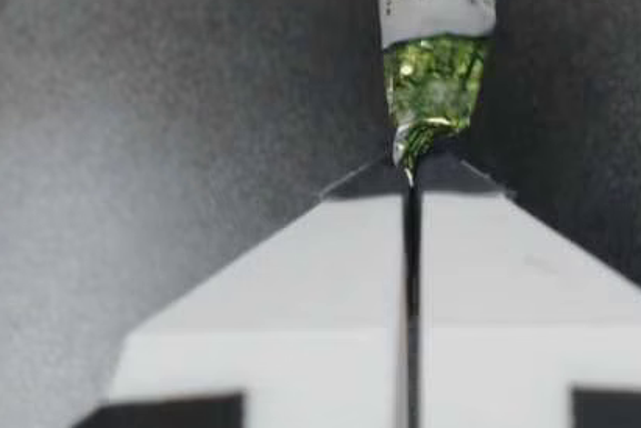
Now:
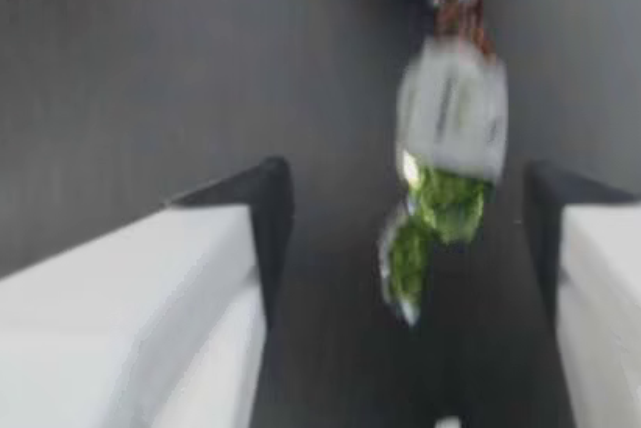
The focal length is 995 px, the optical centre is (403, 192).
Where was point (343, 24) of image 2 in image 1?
out of view
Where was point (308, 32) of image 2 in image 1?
out of view
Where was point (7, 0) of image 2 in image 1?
out of view
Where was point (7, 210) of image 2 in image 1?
out of view
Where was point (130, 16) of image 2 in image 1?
out of view
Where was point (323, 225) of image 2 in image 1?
out of view
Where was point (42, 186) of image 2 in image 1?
out of view
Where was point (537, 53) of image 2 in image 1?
out of view
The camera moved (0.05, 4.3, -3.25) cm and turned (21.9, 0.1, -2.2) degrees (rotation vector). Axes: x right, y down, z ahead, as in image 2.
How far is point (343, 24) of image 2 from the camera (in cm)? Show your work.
In image 1: out of view, so can't triangulate
Depth ~ 52.1 cm
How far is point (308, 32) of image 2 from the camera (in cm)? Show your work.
In image 1: out of view, so can't triangulate
Depth ~ 52.0 cm
